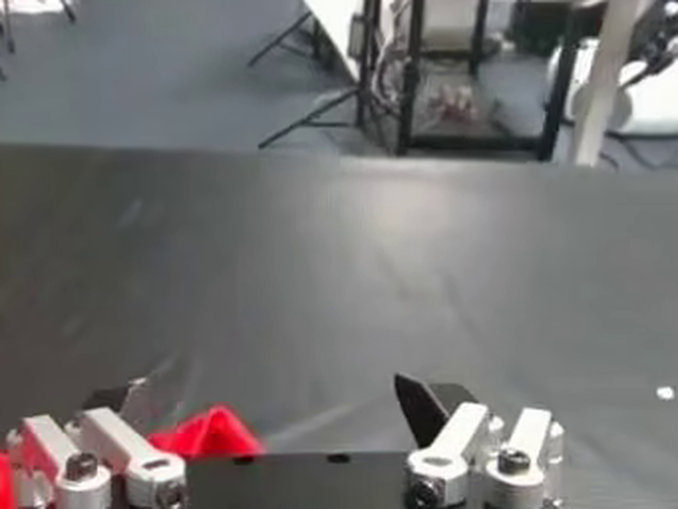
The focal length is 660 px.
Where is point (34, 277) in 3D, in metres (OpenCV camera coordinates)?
(-0.186, 0.014, 0.379)

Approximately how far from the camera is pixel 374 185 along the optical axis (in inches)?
19.45

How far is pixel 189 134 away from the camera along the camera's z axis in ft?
8.44

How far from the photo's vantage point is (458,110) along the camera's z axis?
274.0cm

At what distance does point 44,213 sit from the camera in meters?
0.44

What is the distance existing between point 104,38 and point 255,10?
1.06 m

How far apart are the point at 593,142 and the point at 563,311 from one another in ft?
4.43

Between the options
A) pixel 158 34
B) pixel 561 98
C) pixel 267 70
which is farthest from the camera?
pixel 158 34

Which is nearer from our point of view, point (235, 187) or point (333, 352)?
point (333, 352)

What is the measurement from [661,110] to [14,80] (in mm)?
2803

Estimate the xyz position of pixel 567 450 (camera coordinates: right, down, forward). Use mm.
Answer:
(98, 85, 303)

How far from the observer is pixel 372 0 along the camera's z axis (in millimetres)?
2123

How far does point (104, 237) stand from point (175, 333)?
0.11 metres

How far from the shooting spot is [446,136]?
2.48 meters

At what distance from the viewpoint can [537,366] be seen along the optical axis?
346mm

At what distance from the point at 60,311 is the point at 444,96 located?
2.59 m

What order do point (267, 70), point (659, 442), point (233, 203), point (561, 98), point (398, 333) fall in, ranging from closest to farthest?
point (659, 442) < point (398, 333) < point (233, 203) < point (561, 98) < point (267, 70)

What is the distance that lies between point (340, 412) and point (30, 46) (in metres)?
3.82

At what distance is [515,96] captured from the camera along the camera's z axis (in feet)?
9.86

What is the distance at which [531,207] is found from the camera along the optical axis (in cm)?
47.9

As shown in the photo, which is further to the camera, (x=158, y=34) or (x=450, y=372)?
(x=158, y=34)

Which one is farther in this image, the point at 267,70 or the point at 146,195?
the point at 267,70

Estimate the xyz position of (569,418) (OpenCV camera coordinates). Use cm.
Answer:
(10.4, 7.5, 31.9)
